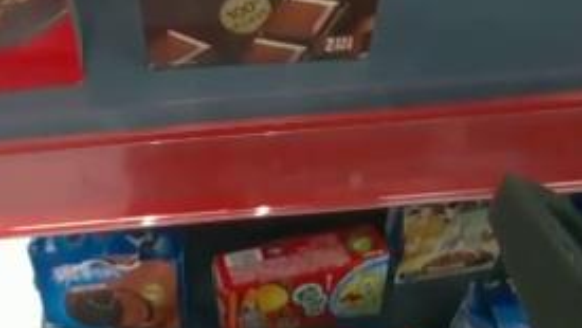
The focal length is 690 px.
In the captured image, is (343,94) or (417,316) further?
(417,316)

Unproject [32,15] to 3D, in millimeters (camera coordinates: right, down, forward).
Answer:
(-95, -55, 249)

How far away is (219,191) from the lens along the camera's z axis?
0.282m

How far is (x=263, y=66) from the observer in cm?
29.1

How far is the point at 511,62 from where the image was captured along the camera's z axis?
0.993 ft

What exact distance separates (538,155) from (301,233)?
365 mm

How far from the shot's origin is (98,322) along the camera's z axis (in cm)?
64.1

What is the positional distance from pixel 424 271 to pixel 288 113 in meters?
0.442

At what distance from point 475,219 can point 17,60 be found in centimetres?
47.6

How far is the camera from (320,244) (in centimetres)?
63.3

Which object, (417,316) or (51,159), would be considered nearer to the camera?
(51,159)

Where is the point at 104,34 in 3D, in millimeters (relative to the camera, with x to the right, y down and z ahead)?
(-82, -57, 301)

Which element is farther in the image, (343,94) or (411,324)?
(411,324)

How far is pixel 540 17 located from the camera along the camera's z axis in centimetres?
32.4

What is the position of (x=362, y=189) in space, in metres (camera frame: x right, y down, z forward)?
(0.028, 0.011, 0.292)

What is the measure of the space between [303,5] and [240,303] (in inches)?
15.84

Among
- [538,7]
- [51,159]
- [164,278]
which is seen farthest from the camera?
[164,278]

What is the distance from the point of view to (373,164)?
28.8cm

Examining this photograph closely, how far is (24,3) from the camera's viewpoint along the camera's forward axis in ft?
0.798

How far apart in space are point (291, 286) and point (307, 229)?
0.186ft

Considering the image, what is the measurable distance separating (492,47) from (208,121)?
12.3 cm

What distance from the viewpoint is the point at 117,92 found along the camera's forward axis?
27.9cm

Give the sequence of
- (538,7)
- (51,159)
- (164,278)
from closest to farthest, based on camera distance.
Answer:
(51,159) → (538,7) → (164,278)
